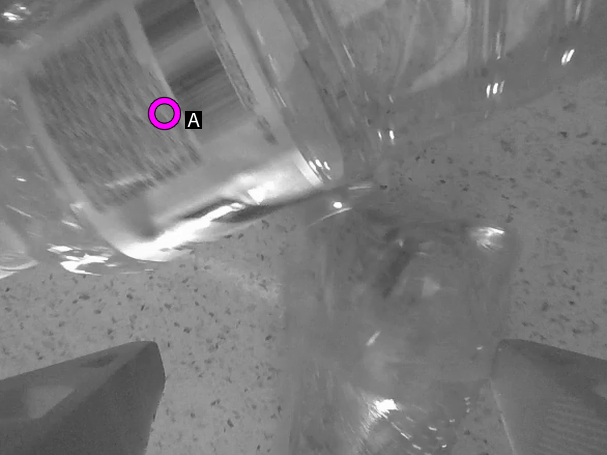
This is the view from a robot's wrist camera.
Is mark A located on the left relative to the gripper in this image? Yes
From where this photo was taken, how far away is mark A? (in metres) 0.076
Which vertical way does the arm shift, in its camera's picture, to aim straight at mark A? up
